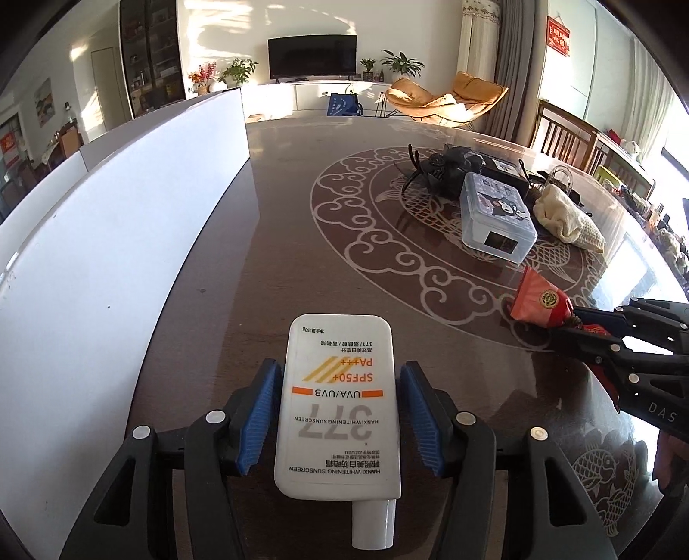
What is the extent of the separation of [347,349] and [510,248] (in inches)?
6.25

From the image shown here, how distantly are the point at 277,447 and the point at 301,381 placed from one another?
29 millimetres

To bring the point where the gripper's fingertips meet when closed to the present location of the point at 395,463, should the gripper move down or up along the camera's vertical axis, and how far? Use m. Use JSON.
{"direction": "down", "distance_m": 0.025}

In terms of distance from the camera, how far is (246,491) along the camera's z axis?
9.1 cm

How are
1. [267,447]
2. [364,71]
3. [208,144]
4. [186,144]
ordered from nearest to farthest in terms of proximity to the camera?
[267,447]
[186,144]
[208,144]
[364,71]

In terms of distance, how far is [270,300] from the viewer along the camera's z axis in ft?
0.52

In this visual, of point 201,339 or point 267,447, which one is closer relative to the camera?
point 267,447

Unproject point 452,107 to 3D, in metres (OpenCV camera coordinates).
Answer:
(0.737, -1.229, 1.263)

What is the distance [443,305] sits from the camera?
15.7 cm

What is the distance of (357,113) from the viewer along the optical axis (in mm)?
1908

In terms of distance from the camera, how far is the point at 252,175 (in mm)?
270

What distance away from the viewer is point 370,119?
442 millimetres

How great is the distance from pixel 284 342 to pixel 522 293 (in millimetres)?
145

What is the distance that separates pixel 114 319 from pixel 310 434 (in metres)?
0.12

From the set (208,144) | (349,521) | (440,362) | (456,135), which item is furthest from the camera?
(456,135)

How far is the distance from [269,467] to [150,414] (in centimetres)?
7.3

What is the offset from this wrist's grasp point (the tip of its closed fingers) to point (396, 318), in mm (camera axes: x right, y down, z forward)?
(34, -23, 20)

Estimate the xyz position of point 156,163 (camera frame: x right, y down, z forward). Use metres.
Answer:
(-0.116, -0.086, 0.125)

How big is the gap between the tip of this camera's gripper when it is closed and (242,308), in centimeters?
6.9

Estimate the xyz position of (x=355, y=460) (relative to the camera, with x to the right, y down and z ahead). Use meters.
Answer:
(0.006, 0.058, 0.083)

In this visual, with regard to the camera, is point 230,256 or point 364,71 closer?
point 230,256

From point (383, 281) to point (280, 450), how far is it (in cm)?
11.8

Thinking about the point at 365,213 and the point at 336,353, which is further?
the point at 365,213

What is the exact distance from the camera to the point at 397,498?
0.07 meters

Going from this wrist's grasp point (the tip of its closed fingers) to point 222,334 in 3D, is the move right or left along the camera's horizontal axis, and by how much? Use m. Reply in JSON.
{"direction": "left", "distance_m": 0.066}

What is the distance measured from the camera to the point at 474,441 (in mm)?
62

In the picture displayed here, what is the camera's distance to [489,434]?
0.06m
